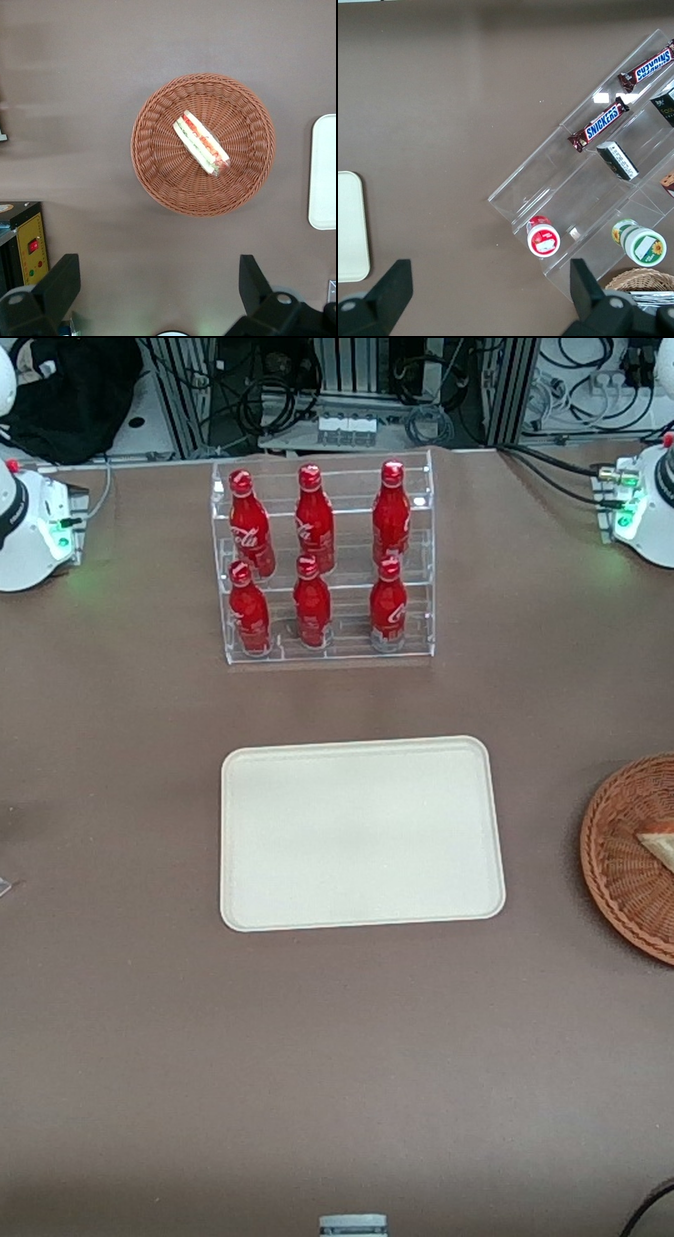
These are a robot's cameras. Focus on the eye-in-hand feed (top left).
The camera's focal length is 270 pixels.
Pixel x=152, y=100 vs pixel x=246, y=317, which is nearer the lens?
Pixel x=246, y=317 is closer.
Please tell me the depth of pixel x=28, y=259 as seen from the camera. [cm]
Approximately 59.1 centimetres.
Is pixel x=122, y=190 nearer to the camera than the sandwich at x=201, y=143, or the other way round?
The sandwich at x=201, y=143.
